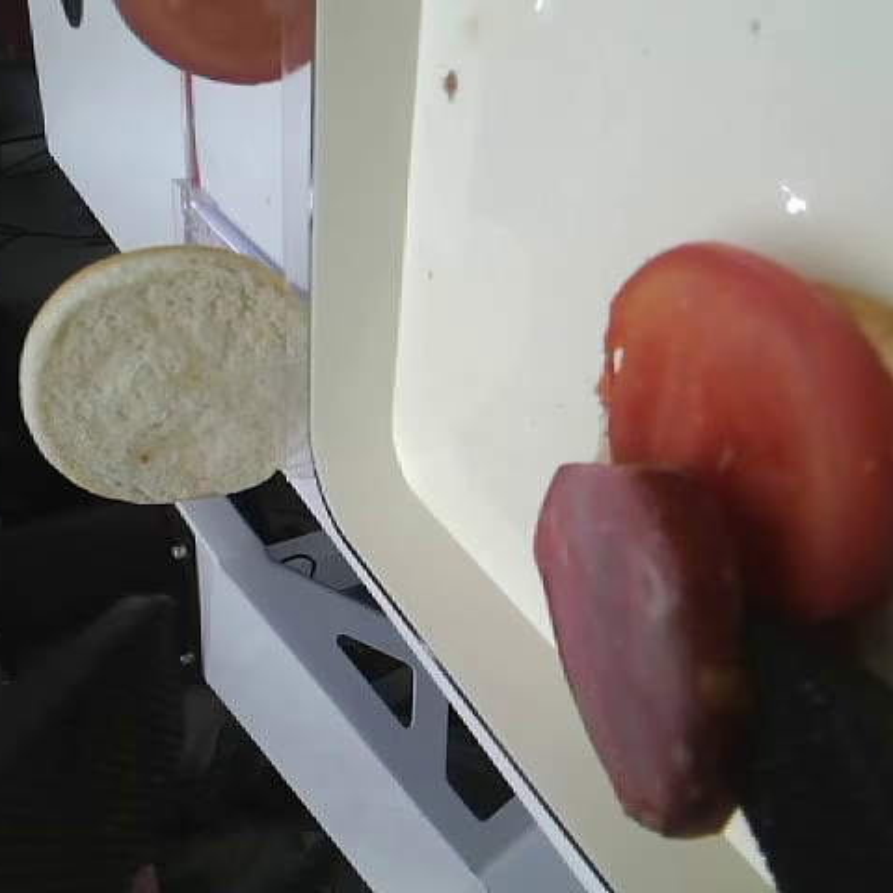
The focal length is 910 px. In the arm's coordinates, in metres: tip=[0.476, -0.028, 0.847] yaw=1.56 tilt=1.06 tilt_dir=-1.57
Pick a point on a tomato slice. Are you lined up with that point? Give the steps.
Tomato slice: pixel (784, 419)
Spot straight below the gripper: (579, 625)
Offset right in the image ≈ 0.010 m
Offset up in the image ≈ 0.031 m
Image right, in the arm's axes = (cos(yaw), sin(yaw)) = (cos(1.56), sin(1.56)) = (0.011, 1.000)
Image up, in the arm's axes = (-sin(yaw), cos(yaw)) = (-1.000, 0.011)
Move = offset right × image right + offset up × image up = 0.010 × (0.011, 1.000) + 0.031 × (-1.000, 0.011) = (-0.031, 0.010) m
Goal = tip + move = (0.476, -0.028) + (-0.031, 0.010) = (0.445, -0.018) m
Distance to move = √((-0.031)² + 0.010²) = 0.033 m
Lined up (within 0.02 m)? 0.033 ≥ 0.02, so no
